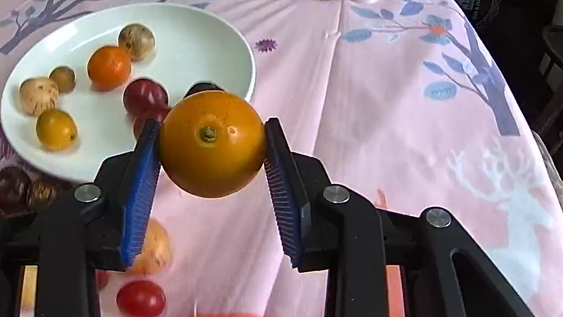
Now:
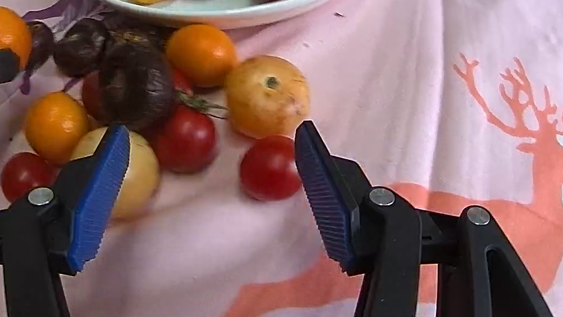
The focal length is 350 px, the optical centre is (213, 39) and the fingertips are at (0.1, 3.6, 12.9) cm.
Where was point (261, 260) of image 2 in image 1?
out of view
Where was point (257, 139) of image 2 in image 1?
[129, 279]
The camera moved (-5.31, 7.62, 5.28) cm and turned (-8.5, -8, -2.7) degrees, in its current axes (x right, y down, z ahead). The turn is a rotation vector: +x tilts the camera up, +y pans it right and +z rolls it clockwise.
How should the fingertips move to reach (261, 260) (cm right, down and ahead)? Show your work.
Match in image 1: out of view, so can't triangulate
Depth: about 12.0 cm
Right of the camera: about 1.9 cm
Down from the camera: about 8.9 cm
Offset = (right, down, depth) - fingertips = (1.9, 8.9, 12.0) - (0.1, 3.6, 12.9) = (1.8, 5.3, -0.9) cm
Between the fingers? no
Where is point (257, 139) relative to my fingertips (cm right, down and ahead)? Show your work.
Match in image 1: (129, 279)
Lens distortion: too large to triangulate
Depth: about 16.0 cm
Right of the camera: about 2.1 cm
Down from the camera: about 4.7 cm
Offset = (right, down, depth) - fingertips = (2.1, 4.7, 16.0) - (0.1, 3.6, 12.9) = (2.0, 1.1, 3.1) cm
Between the fingers? no
